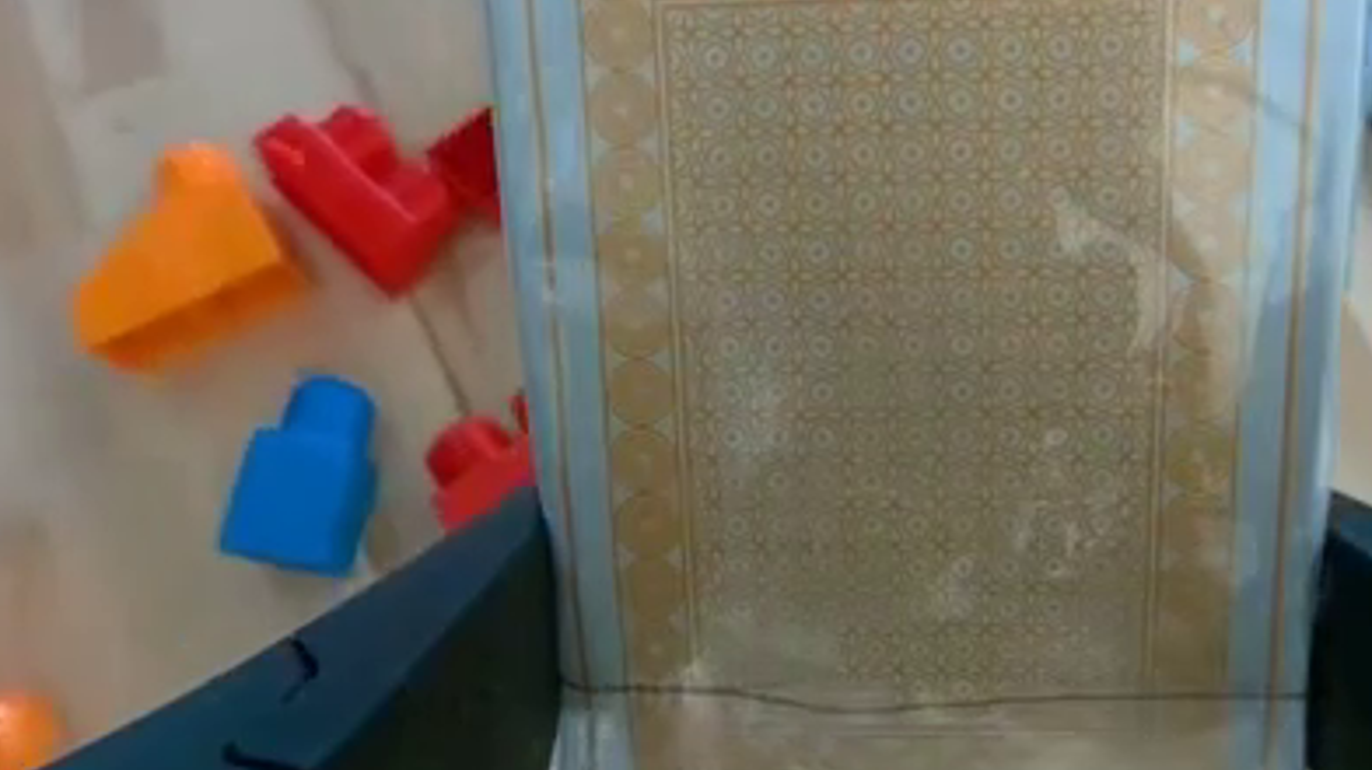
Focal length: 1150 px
to get centred horizontally in the frame, the blue block near <302, 495> needs to go right.
Considering only the image's vertical axis, the way the orange block near <194, 274> lies from the blue block near <302, 495> is up.
Vertical direction of the red block near <372, 197> from the blue block near <302, 495> in the frame: up
